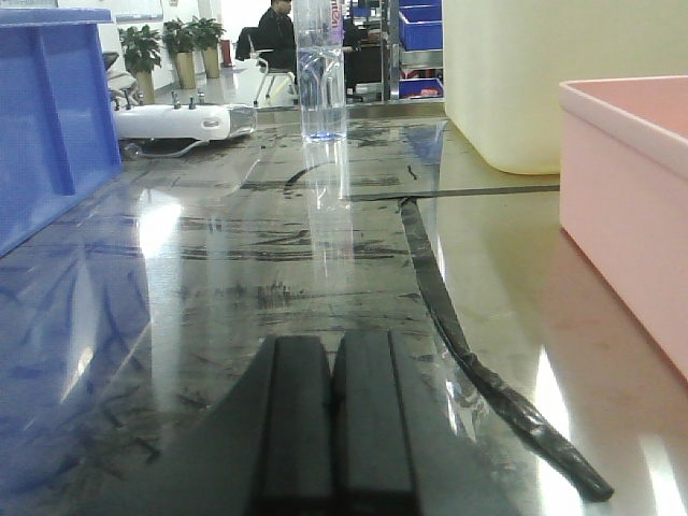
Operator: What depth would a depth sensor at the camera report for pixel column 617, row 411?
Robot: 22.2 centimeters.
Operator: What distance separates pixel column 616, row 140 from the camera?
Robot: 28.6 centimeters.
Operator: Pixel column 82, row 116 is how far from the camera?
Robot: 50.4 centimeters.
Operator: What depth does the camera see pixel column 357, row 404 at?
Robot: 8.3 centimeters.
